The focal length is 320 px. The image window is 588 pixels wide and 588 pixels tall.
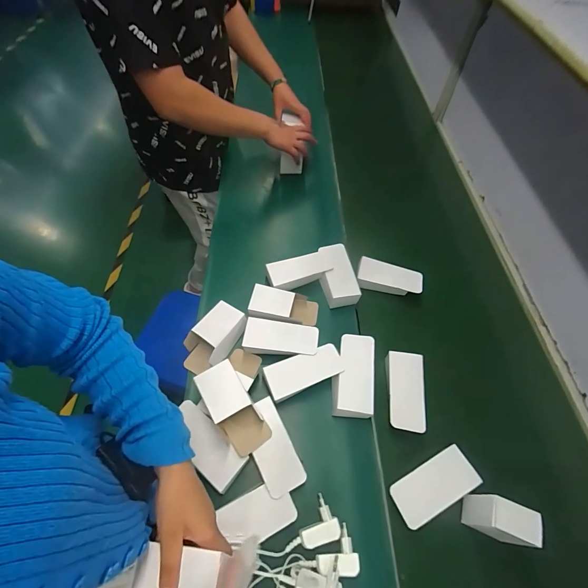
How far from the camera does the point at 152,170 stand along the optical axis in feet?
3.092

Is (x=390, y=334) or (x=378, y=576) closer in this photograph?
(x=378, y=576)

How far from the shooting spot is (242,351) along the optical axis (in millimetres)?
658

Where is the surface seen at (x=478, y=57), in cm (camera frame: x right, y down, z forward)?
(55.8, -71.4, 96.3)

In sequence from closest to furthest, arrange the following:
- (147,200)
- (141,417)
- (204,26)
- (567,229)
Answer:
(141,417)
(204,26)
(567,229)
(147,200)

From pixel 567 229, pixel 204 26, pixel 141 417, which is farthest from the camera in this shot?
pixel 567 229

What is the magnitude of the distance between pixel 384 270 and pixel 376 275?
1.10 inches

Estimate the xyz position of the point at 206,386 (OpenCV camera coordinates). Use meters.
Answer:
(-0.143, 0.150, 0.518)

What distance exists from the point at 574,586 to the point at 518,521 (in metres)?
0.090

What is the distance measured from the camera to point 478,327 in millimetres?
713

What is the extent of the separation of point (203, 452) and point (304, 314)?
1.105 ft

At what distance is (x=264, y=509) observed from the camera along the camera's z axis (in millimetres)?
472

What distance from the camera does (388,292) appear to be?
2.414 feet

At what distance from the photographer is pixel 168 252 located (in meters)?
2.035

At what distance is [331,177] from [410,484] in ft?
2.575

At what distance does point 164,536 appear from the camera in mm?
322

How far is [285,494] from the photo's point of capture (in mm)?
483

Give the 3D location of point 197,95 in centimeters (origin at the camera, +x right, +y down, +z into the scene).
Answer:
(-20.4, -42.0, 67.2)

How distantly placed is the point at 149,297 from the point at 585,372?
2.173 metres

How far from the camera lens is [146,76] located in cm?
62.7

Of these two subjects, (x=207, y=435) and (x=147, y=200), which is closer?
(x=207, y=435)

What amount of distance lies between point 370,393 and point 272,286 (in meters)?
0.294

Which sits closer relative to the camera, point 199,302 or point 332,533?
point 332,533
